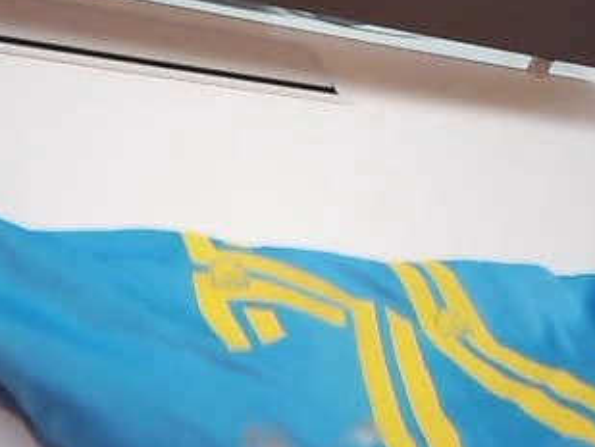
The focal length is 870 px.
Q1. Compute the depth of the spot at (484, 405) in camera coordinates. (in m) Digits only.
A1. 0.410

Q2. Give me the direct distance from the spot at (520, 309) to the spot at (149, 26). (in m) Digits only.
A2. 0.406

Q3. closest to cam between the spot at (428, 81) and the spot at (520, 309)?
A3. spot at (520, 309)

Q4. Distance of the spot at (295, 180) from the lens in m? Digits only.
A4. 0.603

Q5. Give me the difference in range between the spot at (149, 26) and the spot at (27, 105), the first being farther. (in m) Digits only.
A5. 0.175

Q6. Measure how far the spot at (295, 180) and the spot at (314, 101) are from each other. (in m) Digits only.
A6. 0.147

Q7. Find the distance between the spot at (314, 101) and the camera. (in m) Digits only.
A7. 0.730

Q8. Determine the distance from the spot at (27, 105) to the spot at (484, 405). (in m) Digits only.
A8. 0.349

